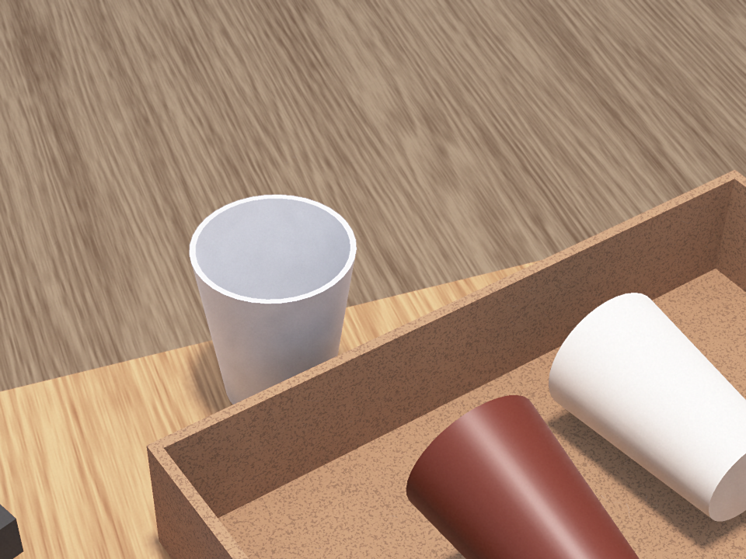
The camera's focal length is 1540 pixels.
Query: depth from camera for the cup at (x=657, y=401)
I need it in inches. Digits only.
Result: 31.5
Query: what is distance between the cup at (x=657, y=401) and the spot at pixel (x=411, y=192)
I need it in inches. Digits only.
Result: 58.4
Query: For the log: distance between the spot at pixel (x=356, y=233) and the spot at pixel (x=287, y=412)? I need it in inches. Digits only.
Result: 55.1
Query: quick check: the spot at pixel (x=193, y=341) or the spot at pixel (x=287, y=412) closer to cam?
Result: spot at pixel (x=287, y=412)
Query: What is the distance between the camera and the spot at pixel (x=353, y=513)? I need it in inches. Digits only.
Result: 32.5
Query: Ranking the spot at pixel (x=411, y=192) and the spot at pixel (x=626, y=525) by distance from the camera, which comes out farther?
Result: spot at pixel (x=411, y=192)
